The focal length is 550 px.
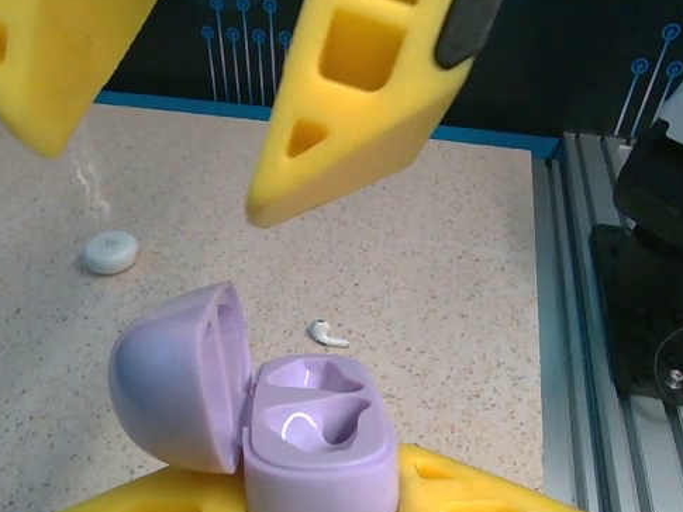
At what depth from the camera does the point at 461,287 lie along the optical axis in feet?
1.55

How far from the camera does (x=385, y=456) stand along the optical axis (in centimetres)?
6.7

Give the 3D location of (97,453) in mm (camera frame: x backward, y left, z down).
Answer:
(-342, 158, 128)

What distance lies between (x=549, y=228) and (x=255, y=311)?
307mm

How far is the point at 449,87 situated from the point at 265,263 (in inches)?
16.76

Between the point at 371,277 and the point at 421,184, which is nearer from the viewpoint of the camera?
the point at 371,277

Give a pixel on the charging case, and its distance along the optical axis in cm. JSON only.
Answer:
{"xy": [323, 484], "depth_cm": 6.3}

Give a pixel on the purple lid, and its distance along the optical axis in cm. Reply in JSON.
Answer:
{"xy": [183, 380], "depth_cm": 6.5}

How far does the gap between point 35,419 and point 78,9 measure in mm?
355

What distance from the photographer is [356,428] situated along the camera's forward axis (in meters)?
0.07

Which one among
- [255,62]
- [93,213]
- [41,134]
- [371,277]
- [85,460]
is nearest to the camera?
[41,134]

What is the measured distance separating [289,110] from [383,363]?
344 millimetres

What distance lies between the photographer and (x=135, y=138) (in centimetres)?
69.0

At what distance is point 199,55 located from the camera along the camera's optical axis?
0.76 meters

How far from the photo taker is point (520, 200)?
58.3cm

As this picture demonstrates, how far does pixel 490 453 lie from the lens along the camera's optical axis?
1.144 feet

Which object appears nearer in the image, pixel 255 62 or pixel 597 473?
pixel 597 473

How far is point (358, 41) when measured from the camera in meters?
0.08

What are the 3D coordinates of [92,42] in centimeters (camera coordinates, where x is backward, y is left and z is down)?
(-9.6, 4.4, -3.8)
